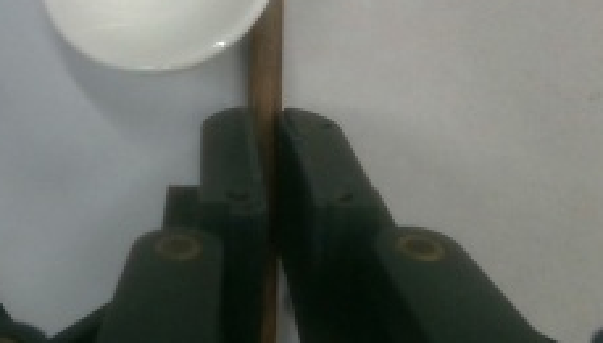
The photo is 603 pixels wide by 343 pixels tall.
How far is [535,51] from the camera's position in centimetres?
11.6

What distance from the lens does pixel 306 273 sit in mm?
77

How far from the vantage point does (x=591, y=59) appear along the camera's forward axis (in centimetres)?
11.7

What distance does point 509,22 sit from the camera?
11.5 centimetres

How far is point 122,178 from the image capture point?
0.11 m

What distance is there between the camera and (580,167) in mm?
118

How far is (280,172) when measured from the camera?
0.299 feet

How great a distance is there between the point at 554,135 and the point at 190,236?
7.9 centimetres

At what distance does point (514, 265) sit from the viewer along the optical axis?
0.389 ft

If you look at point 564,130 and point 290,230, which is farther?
point 564,130

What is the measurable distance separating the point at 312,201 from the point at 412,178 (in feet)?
0.15

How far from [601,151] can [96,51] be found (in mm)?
96

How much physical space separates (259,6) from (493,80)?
5.0 centimetres

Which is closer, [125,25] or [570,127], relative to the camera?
[125,25]

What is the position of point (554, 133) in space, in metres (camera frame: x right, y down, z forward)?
(0.047, -0.008, 0.117)

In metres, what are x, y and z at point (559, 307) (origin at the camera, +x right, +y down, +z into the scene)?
(0.048, 0.025, 0.120)

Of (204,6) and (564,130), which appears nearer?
(204,6)
